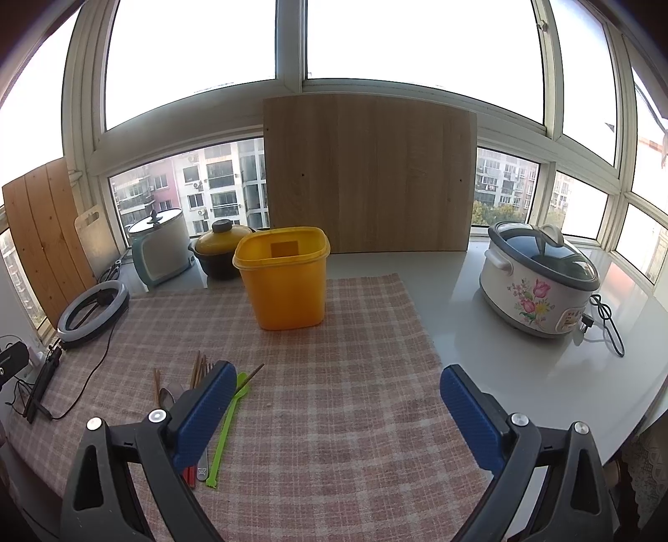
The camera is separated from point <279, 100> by 47 centimeters.
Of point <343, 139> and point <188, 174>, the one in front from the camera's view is point <343, 139>.
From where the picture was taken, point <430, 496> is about 20 centimeters away.
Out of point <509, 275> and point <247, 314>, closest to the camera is point <509, 275>.
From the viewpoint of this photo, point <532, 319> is 36 centimeters away.
